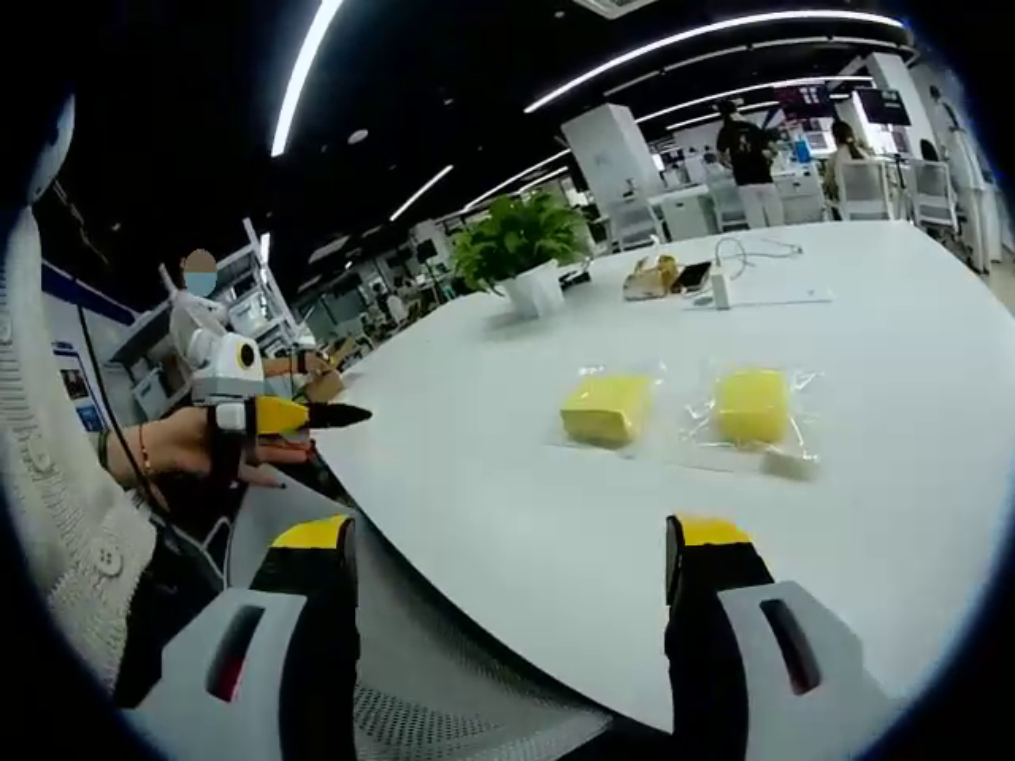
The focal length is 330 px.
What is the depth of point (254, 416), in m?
0.193
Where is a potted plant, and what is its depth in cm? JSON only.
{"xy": [513, 249], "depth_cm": 72.2}
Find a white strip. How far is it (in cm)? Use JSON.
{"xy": [449, 167], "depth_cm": 465.6}
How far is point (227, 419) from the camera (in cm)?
19.1
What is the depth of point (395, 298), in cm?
565.6
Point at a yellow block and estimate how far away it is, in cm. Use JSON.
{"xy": [605, 411], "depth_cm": 34.0}
